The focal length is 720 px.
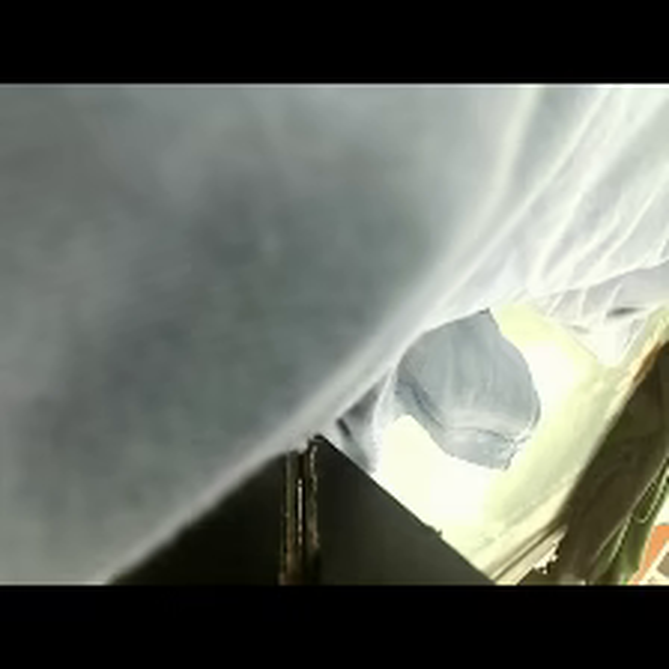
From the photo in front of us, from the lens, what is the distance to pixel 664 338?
0.571m

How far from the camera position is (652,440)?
0.623 m

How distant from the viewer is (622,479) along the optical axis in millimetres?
636

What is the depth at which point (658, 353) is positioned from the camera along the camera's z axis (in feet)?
1.925
